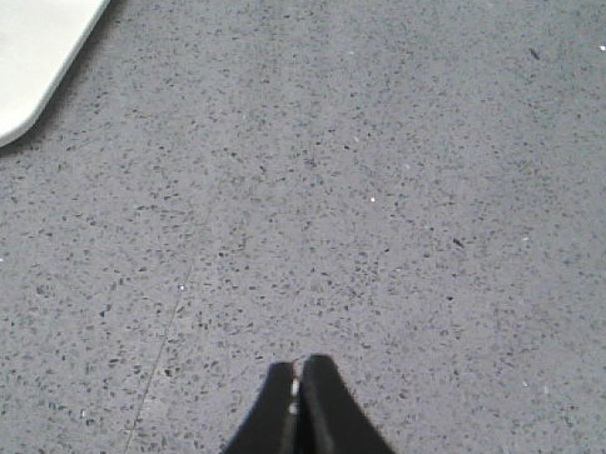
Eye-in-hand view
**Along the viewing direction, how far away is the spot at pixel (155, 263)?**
Roughly 27.3 centimeters.

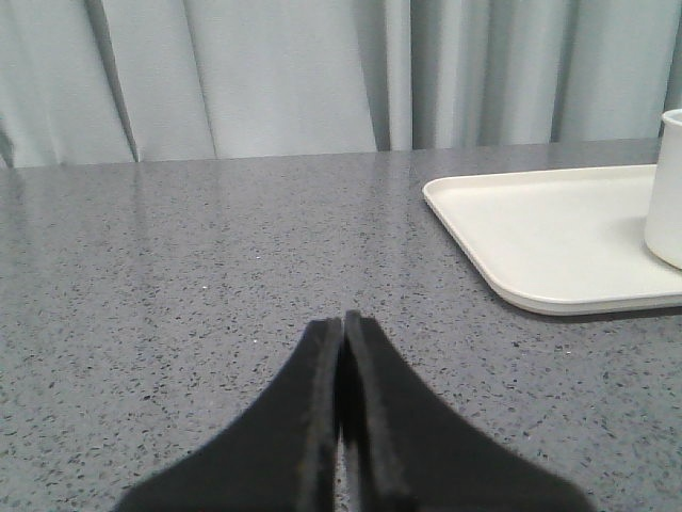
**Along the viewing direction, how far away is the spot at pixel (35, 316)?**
Roughly 29.7 centimeters.

